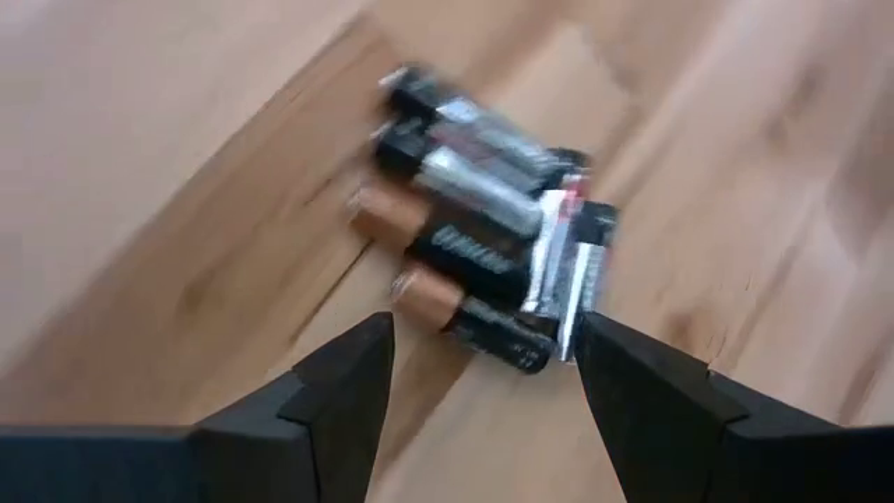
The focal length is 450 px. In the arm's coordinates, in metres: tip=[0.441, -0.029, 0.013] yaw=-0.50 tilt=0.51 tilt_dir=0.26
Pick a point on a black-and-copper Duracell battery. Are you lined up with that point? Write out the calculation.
Black-and-copper Duracell battery: at (429, 298)
Where the gripper would land: (469, 326)
Offset right in the picture ≈ -0.010 m
Offset up in the picture ≈ 0.008 m
Picture right, in the arm's axes = (cos(yaw), sin(yaw)) = (cos(-0.50), sin(-0.50)) = (0.878, -0.479)
Picture up, in the arm's axes = (-sin(yaw), cos(yaw)) = (0.479, 0.878)
Move = offset right * picture right + offset up * picture up = -0.010 * (0.878, -0.479) + 0.008 * (0.479, 0.878) = (-0.005, 0.012) m
Goal = tip + move = (0.441, -0.029) + (-0.005, 0.012) = (0.436, -0.017) m
Distance to move = sqrt((-0.005)^2 + 0.012^2) = 0.013 m
Lined up (within 0.02 m)? 0.013 < 0.02, so yes
